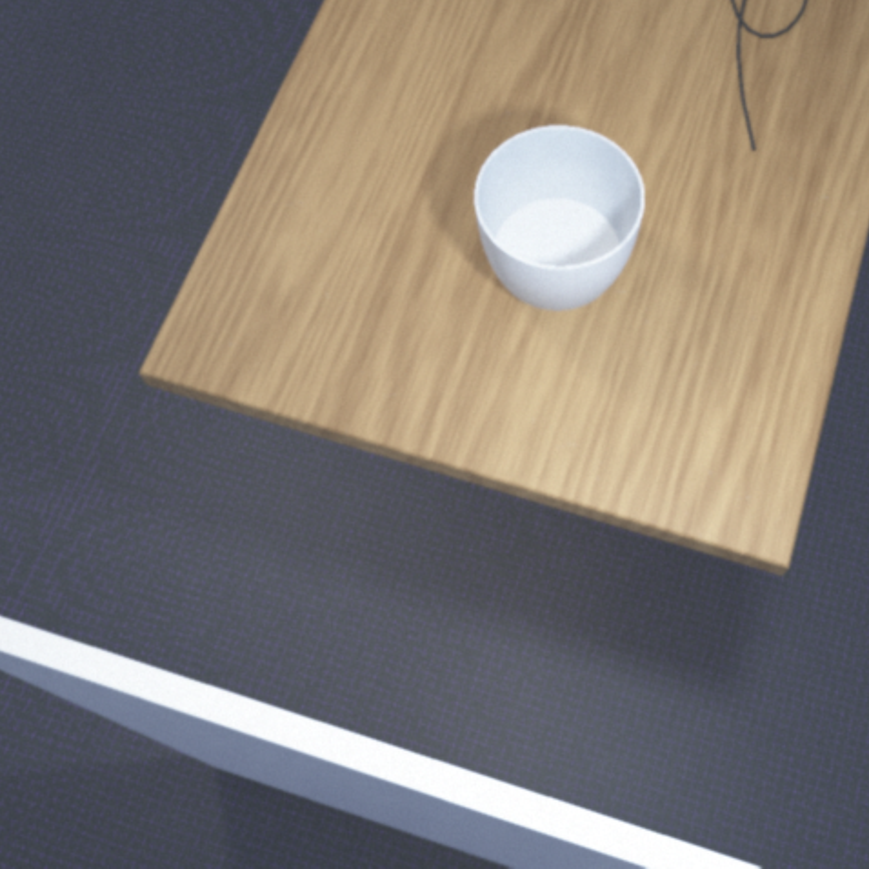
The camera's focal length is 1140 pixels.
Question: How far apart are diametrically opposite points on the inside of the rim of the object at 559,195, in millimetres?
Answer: 149

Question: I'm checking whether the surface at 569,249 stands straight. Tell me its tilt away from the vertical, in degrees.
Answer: 90

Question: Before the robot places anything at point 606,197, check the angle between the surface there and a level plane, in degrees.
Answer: 78

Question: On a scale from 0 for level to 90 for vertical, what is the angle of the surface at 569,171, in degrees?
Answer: 81

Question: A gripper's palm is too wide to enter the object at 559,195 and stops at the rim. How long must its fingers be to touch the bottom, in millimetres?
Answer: 96

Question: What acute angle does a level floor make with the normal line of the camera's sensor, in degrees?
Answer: 67

